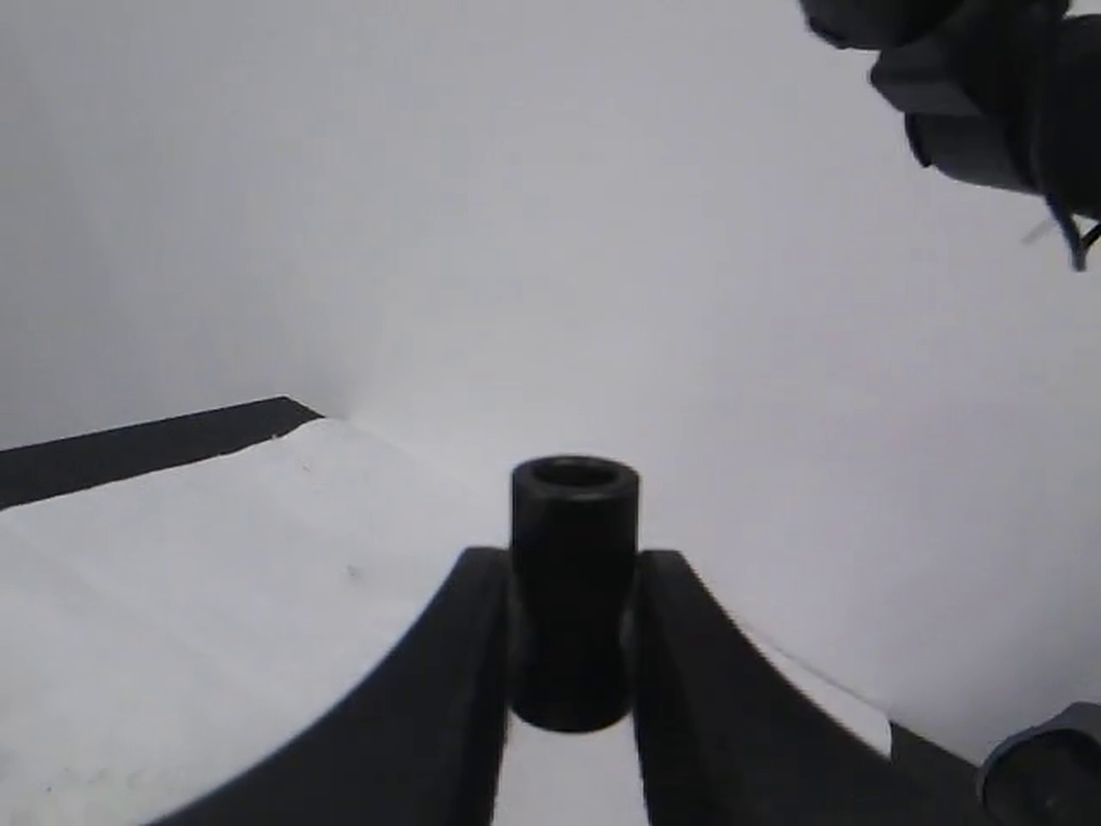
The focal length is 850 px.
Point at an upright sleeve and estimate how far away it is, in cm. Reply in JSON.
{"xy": [573, 596], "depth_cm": 10.8}
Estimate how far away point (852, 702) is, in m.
0.68
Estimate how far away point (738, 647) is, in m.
0.09
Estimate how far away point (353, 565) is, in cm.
65.5
